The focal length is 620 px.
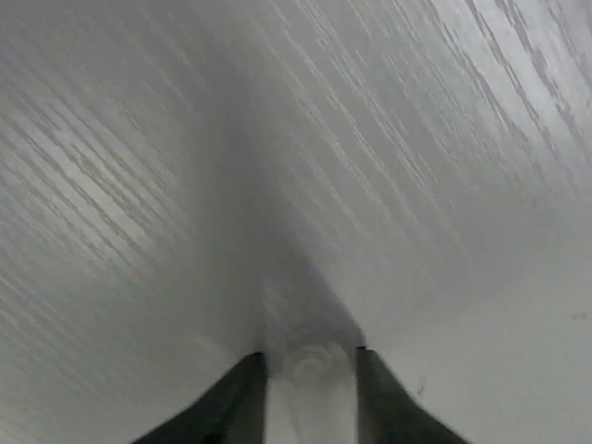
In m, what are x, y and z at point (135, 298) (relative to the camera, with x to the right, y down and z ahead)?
(-0.037, 0.018, 0.143)

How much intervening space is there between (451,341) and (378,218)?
41 millimetres

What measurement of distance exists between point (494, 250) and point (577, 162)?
1.03 inches

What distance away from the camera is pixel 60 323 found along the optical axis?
145mm

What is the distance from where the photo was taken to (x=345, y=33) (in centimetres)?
11.9

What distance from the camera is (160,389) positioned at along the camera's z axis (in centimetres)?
15.6

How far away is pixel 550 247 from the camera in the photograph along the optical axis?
14.2cm

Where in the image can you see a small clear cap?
[321,410]

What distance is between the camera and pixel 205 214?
134 millimetres

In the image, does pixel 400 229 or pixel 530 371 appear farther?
pixel 530 371

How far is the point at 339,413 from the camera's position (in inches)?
6.39

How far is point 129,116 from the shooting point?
12.4 centimetres

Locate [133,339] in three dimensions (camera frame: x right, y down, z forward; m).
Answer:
(-0.038, 0.028, 0.148)

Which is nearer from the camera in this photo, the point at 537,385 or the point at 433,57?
the point at 433,57

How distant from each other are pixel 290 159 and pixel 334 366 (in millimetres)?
57

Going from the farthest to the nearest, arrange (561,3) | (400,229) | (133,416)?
(133,416)
(400,229)
(561,3)

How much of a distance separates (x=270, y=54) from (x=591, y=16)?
0.203ft

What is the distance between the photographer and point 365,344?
0.152 meters
